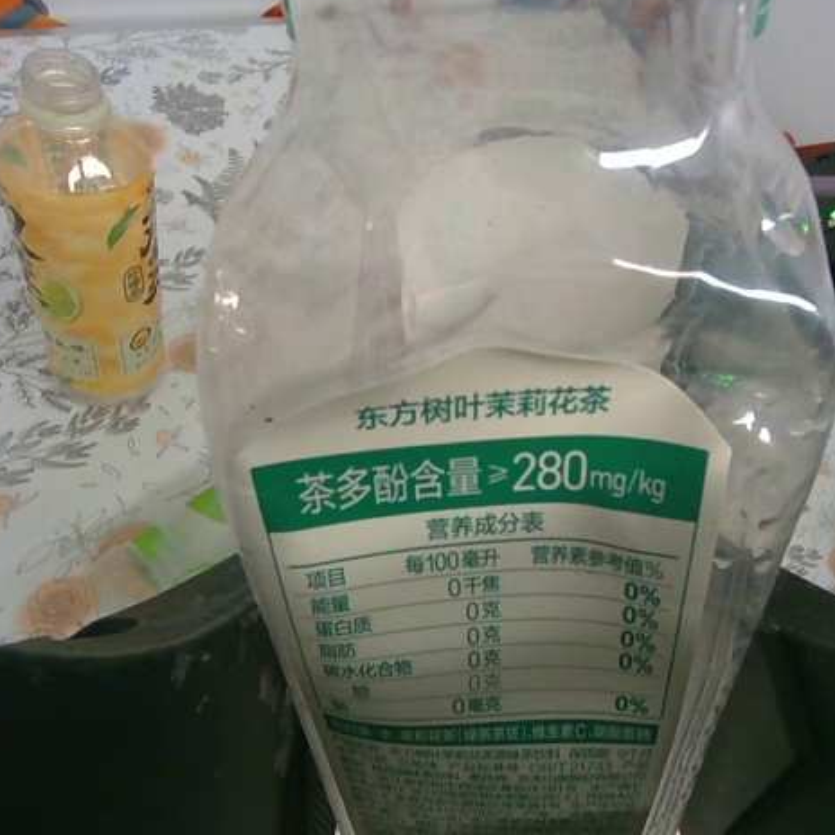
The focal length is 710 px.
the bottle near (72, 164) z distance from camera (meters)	0.290
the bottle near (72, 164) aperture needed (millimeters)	62
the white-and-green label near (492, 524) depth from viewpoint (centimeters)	7.2
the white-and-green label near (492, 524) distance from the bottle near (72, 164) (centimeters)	30.2
